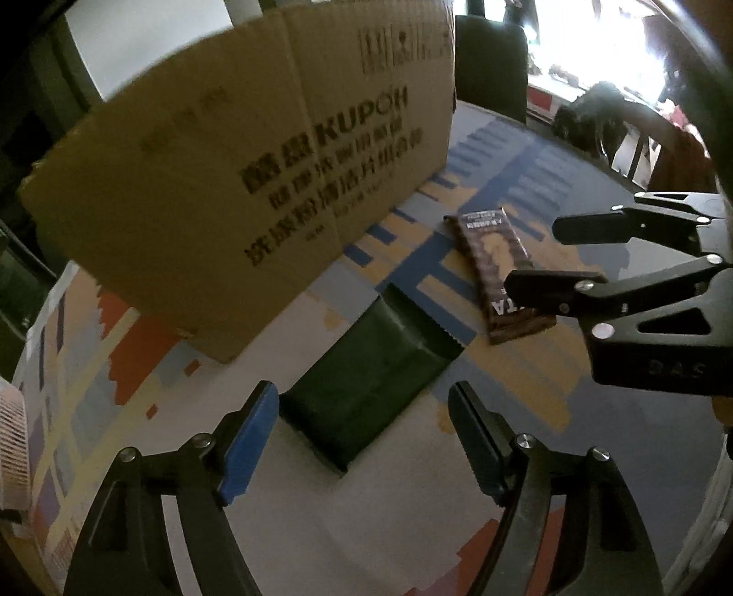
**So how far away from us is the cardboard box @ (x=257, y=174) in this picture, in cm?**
approximately 9.6 cm

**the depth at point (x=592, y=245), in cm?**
approximately 15.9 cm

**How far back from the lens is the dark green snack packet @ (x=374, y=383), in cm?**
approximately 13.0 cm

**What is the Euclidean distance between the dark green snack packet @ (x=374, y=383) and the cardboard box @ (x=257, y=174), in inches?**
approximately 4.1 in

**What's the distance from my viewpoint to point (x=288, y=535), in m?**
approximately 0.108 m

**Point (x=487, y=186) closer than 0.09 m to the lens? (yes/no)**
no

